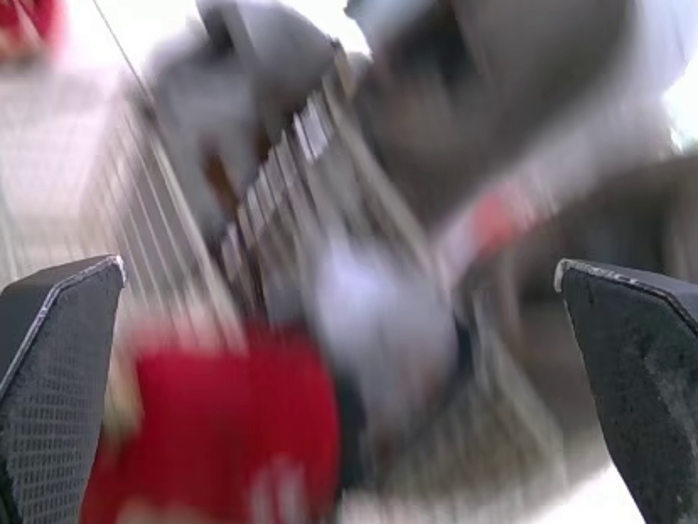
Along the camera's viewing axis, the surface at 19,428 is 6 cm out.
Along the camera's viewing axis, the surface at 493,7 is 22 cm out.
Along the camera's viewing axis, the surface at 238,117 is 28 cm out.
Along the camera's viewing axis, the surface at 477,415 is 23 cm out.
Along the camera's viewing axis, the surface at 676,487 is 8 cm out.
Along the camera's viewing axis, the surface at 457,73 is 24 cm out.
